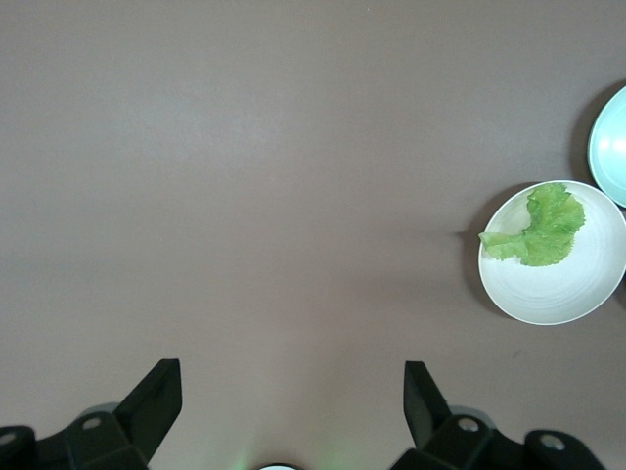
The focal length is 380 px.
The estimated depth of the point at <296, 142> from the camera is 58 cm.
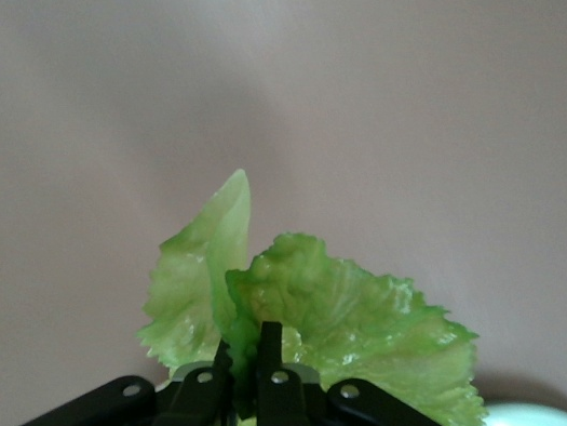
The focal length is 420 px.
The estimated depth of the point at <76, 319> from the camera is 35 cm.
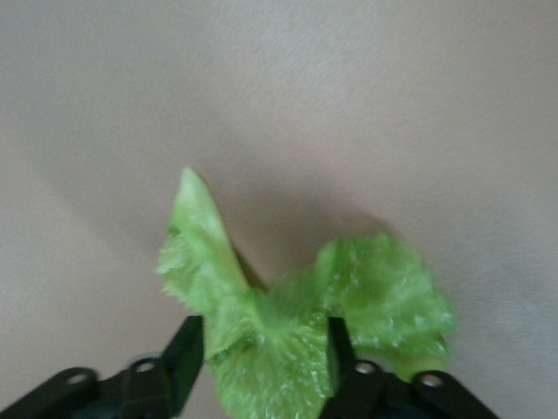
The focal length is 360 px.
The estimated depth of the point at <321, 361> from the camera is 16 cm.
